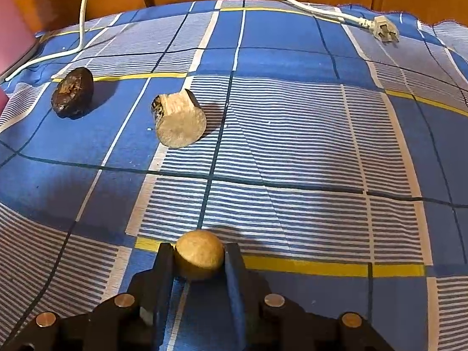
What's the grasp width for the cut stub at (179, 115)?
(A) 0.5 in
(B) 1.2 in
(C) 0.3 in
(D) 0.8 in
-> B
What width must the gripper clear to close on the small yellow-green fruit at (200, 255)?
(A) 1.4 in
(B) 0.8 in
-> B
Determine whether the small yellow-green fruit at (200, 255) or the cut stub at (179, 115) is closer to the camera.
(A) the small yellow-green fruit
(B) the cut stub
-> A
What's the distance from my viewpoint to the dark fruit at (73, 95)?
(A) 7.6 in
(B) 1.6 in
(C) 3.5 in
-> A
